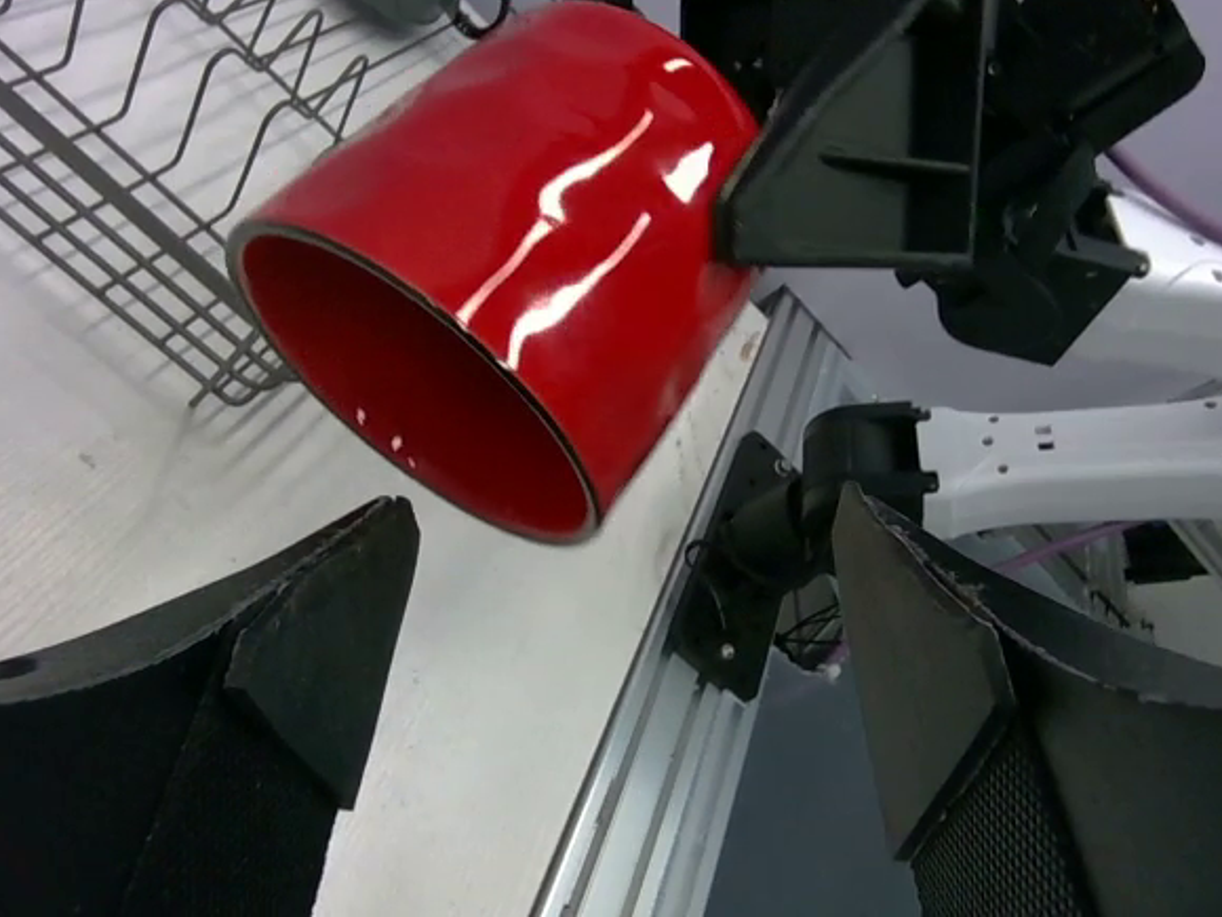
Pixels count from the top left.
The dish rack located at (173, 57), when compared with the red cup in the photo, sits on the left.
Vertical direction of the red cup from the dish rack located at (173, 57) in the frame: down
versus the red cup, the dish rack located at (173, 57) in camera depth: farther
